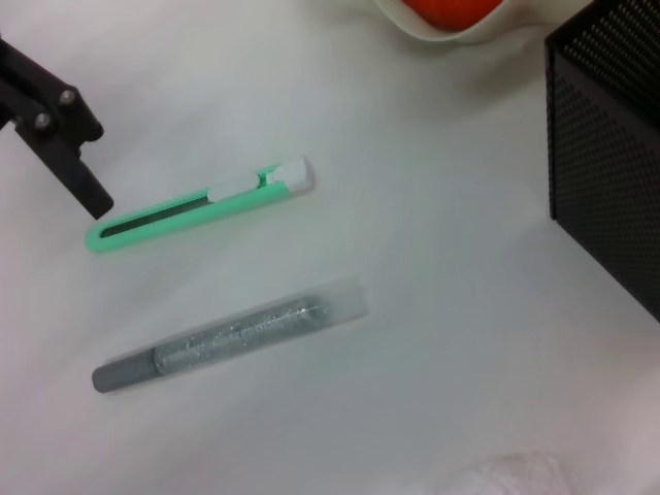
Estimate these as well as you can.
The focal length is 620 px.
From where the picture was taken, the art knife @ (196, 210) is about 32 cm away.
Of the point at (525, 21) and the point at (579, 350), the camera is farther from the point at (525, 21).
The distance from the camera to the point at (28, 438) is 30 cm.
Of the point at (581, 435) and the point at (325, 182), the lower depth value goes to the point at (581, 435).
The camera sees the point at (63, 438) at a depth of 29 cm.
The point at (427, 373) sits 26 cm from the camera.
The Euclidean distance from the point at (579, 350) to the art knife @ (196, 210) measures 19 cm.
